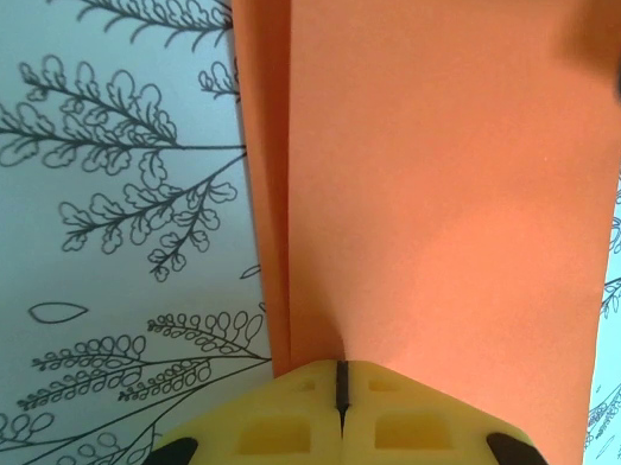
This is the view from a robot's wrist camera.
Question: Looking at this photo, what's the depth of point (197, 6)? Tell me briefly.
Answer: It's roughly 6.3 centimeters from the lens.

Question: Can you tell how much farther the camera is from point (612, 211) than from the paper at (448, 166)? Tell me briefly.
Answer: Approximately 2.7 centimeters.

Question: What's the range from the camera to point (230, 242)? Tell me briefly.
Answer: The depth is 7.6 centimeters.

